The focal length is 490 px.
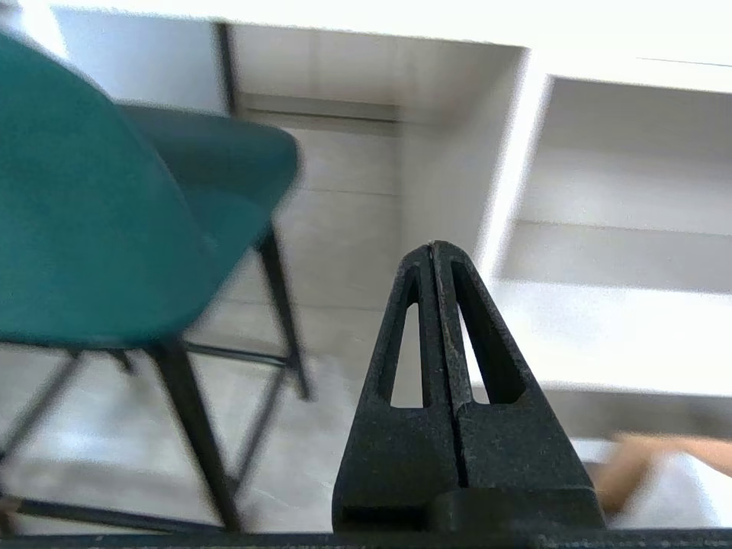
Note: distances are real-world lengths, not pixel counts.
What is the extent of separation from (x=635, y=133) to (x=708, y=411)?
0.584 meters

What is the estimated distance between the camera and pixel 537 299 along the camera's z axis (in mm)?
649

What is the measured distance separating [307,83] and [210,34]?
42.1 cm

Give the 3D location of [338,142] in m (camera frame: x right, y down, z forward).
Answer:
(-0.115, -0.547, 2.054)

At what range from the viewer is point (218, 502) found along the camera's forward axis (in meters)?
0.666

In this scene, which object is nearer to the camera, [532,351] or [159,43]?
[532,351]

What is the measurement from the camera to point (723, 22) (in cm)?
30.1

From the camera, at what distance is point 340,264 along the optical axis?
4.749 ft

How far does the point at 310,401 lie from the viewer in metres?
1.072

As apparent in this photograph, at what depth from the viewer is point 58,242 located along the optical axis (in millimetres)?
353

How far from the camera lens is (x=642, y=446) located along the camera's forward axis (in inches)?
24.50

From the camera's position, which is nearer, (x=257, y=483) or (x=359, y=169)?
(x=257, y=483)

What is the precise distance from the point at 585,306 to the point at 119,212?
55.5cm

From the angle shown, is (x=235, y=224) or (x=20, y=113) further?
(x=235, y=224)

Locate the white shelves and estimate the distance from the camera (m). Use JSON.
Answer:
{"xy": [666, 336], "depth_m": 0.607}

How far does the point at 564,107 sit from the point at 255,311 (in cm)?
88.7

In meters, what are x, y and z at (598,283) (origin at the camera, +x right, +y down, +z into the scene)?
(0.331, 0.012, 0.682)

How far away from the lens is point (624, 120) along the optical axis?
700 mm
